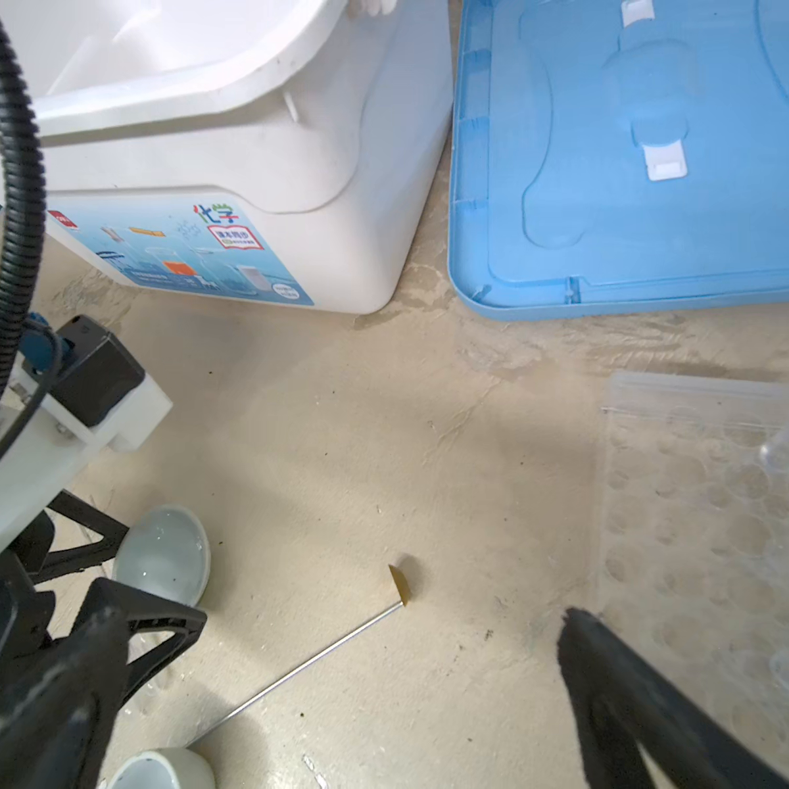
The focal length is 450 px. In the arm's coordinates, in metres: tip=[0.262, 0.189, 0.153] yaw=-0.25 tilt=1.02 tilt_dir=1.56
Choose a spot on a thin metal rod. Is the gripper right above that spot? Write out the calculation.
Thin metal rod: pixel (397, 606)
Where the gripper would land: (446, 647)
Gap right in the picture ~ -0.021 m
Gap up in the picture ~ 0.017 m
Picture right, in the arm's axes = (cos(yaw), sin(yaw)) = (cos(-0.25), sin(-0.25)) = (0.969, -0.247)
Picture up, in the arm's axes = (-sin(yaw), cos(yaw)) = (0.247, 0.969)
Move = gap right * picture right + gap up * picture up = -0.021 * (0.969, -0.247) + 0.017 * (0.247, 0.969) = (-0.016, 0.022) m
Goal = tip + move = (0.262, 0.189) + (-0.016, 0.022) = (0.246, 0.211) m
Length of the move = sqrt((-0.016)**2 + 0.022**2) = 0.027 m
Lined up (within 0.02 m)? 0.027 >= 0.02, so no
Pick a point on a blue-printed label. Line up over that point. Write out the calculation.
Blue-printed label: pixel (191, 244)
Where the gripper would land: (446, 647)
Gap right in the picture ~ -0.116 m
Gap up in the picture ~ 0.203 m
Picture right, in the arm's axes = (cos(yaw), sin(yaw)) = (cos(-0.25), sin(-0.25)) = (0.969, -0.247)
Picture up, in the arm's axes = (-sin(yaw), cos(yaw)) = (0.247, 0.969)
Move = gap right * picture right + gap up * picture up = -0.116 * (0.969, -0.247) + 0.203 * (0.247, 0.969) = (-0.062, 0.225) m
Goal = tip + move = (0.262, 0.189) + (-0.062, 0.225) = (0.200, 0.414) m
Length of the move = sqrt((-0.062)**2 + 0.225**2) = 0.233 m
Already lined up (within 0.02 m)? 0.233 >= 0.02, so no
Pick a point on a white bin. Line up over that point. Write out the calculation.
White bin: pixel (243, 129)
Where the gripper would land: (446, 647)
Gap right in the picture ~ -0.032 m
Gap up in the picture ~ 0.162 m
Picture right, in the arm's axes = (cos(yaw), sin(yaw)) = (cos(-0.25), sin(-0.25)) = (0.969, -0.247)
Picture up, in the arm's axes = (-sin(yaw), cos(yaw)) = (0.247, 0.969)
Move = gap right * picture right + gap up * picture up = -0.032 * (0.969, -0.247) + 0.162 * (0.247, 0.969) = (0.009, 0.165) m
Goal = tip + move = (0.262, 0.189) + (0.009, 0.165) = (0.271, 0.354) m
Length of the move = sqrt(0.009**2 + 0.165**2) = 0.165 m
Already lined up (within 0.02 m)? 0.165 >= 0.02, so no
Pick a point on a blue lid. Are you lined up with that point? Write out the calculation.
Blue lid: pixel (699, 152)
Where the gripper would land: (446, 647)
Gap right in the picture ~ 0.177 m
Gap up in the picture ~ 0.233 m
Picture right, in the arm's axes = (cos(yaw), sin(yaw)) = (cos(-0.25), sin(-0.25)) = (0.969, -0.247)
Picture up, in the arm's axes = (-sin(yaw), cos(yaw)) = (0.247, 0.969)
Move = gap right * picture right + gap up * picture up = 0.177 * (0.969, -0.247) + 0.233 * (0.247, 0.969) = (0.229, 0.182) m
Goal = tip + move = (0.262, 0.189) + (0.229, 0.182) = (0.491, 0.371) m
Length of the move = sqrt(0.229**2 + 0.182**2) = 0.293 m
Lined up (within 0.02 m)? 0.293 >= 0.02, so no
